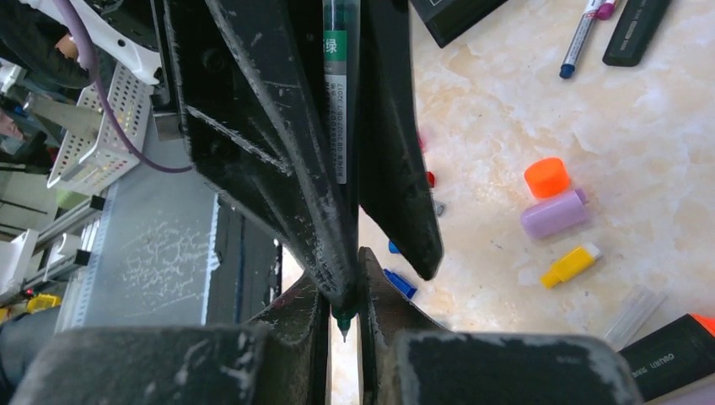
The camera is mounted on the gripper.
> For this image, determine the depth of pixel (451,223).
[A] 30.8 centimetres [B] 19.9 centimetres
A
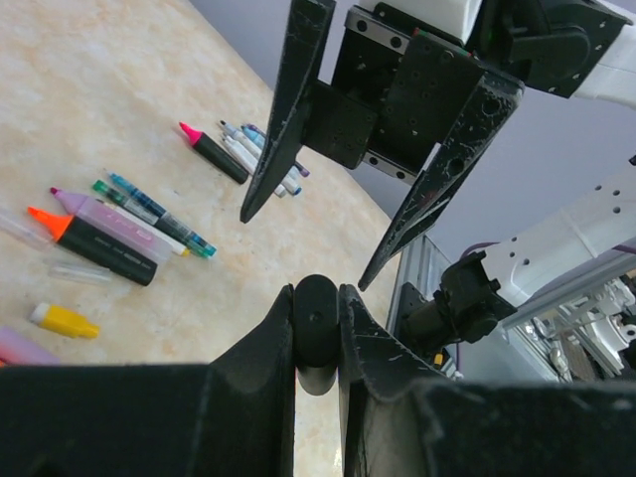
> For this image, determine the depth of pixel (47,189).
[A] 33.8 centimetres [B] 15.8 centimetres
A
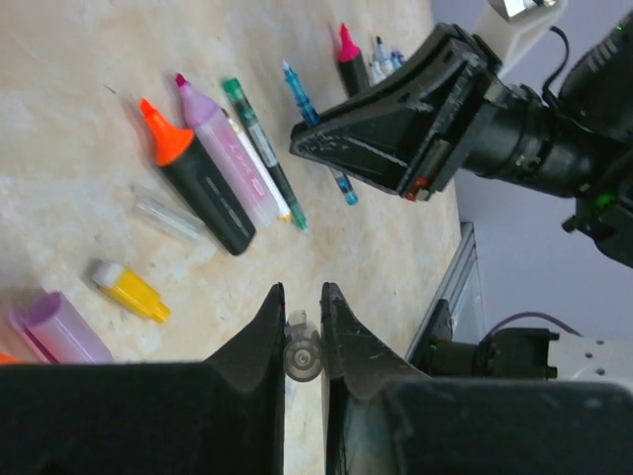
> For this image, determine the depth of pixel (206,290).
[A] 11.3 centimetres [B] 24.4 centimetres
B
